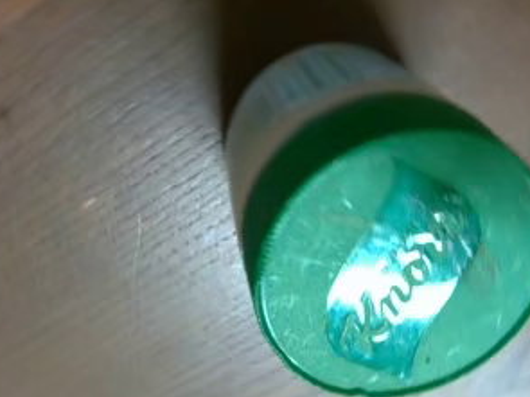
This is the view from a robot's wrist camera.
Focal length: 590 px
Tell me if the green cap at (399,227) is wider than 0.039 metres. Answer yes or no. Yes
